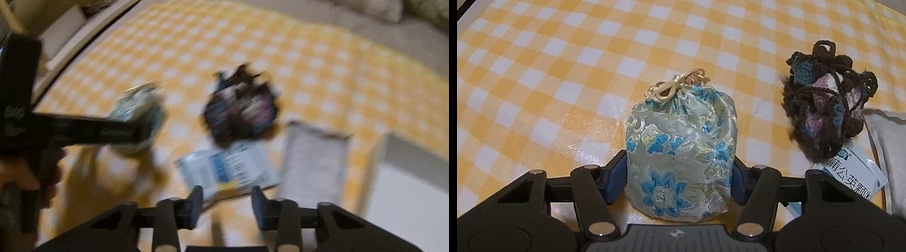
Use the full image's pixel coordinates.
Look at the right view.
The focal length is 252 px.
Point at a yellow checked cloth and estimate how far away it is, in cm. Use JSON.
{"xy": [609, 4], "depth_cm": 24.7}
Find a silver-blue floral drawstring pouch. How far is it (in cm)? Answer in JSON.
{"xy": [680, 155], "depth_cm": 12.2}
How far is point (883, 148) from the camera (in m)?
0.180
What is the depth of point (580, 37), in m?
0.218
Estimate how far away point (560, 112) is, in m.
0.176
